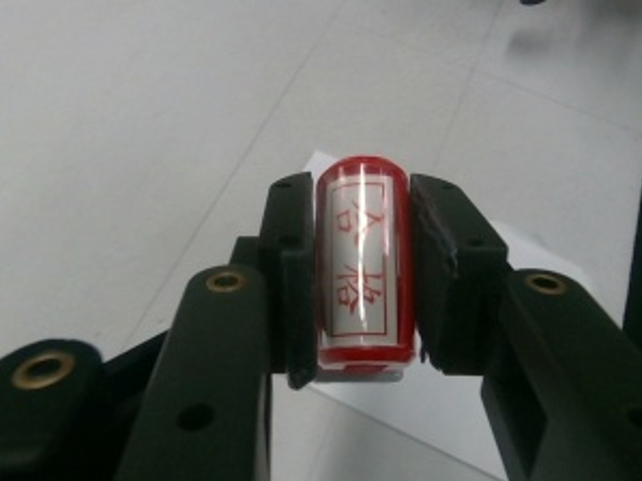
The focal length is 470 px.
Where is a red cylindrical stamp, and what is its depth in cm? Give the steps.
Location: (363, 316)
Edge pixels: (361, 157), (367, 372)
Size in pixels = sqrt((367 - 361)^2 + (372 - 157)^2) = 215 px
Physical size ≈ 4.8 cm
Distance = focal length * physical size / size in pixels = 470 * 4.8 / 215 = 10.5 cm
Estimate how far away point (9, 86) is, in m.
0.25
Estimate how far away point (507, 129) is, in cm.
25.7
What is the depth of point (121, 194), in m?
0.23
